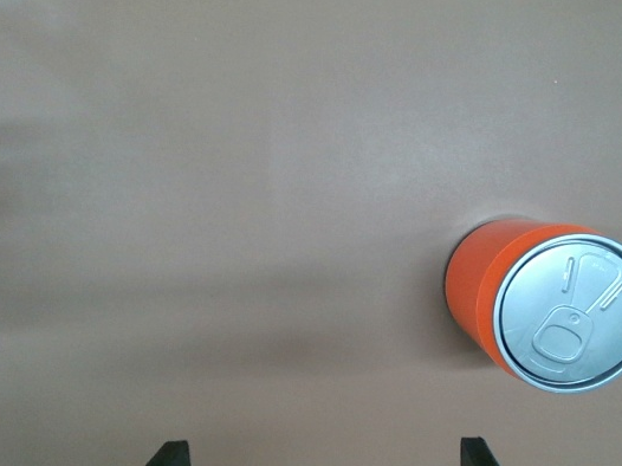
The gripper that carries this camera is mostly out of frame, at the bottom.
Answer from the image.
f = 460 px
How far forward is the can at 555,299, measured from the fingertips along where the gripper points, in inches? Around 11.6 inches
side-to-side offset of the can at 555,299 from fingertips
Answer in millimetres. Right 213 millimetres
